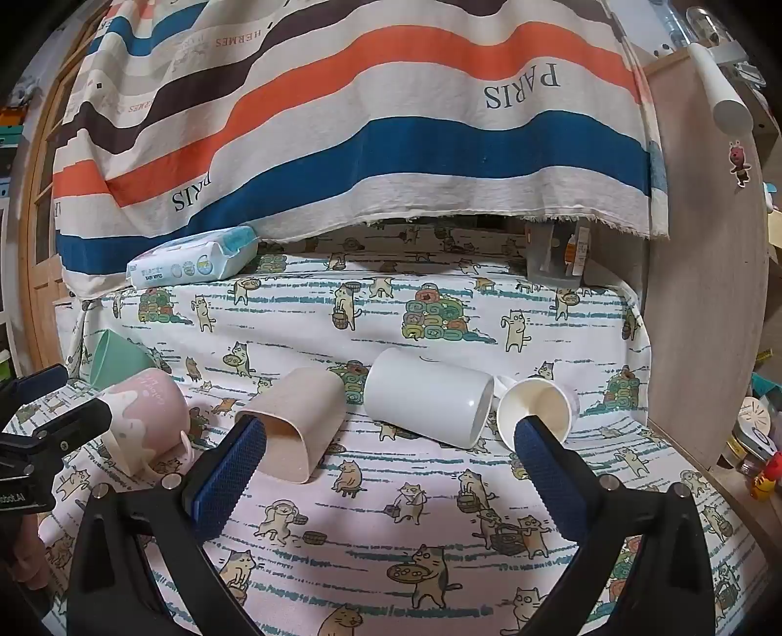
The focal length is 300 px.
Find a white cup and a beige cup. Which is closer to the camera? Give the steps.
White cup: at (438, 400), depth ~ 26.4 cm
Beige cup: at (302, 411), depth ~ 23.1 cm
Compare the depths: 23.1 < 26.4
Closer: beige cup
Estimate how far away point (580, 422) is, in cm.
33.0
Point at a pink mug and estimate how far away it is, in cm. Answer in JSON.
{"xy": [150, 418], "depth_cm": 19.7}
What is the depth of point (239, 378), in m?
0.370
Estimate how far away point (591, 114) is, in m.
0.201
